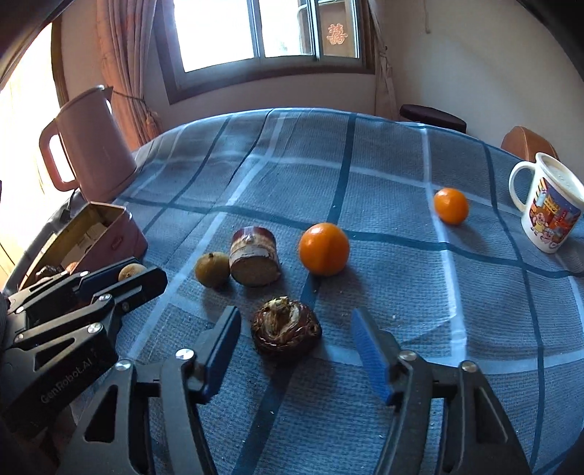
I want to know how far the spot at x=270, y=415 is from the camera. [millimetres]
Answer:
roughly 95 mm
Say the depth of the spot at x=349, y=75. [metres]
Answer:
roughly 1.388 m
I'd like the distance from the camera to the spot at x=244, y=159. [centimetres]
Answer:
roughly 27.5 cm
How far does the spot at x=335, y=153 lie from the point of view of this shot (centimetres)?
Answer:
roughly 25.6 cm
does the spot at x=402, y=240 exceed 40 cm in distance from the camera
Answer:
no
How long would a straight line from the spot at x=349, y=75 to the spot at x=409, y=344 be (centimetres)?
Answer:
roughly 201.4 cm
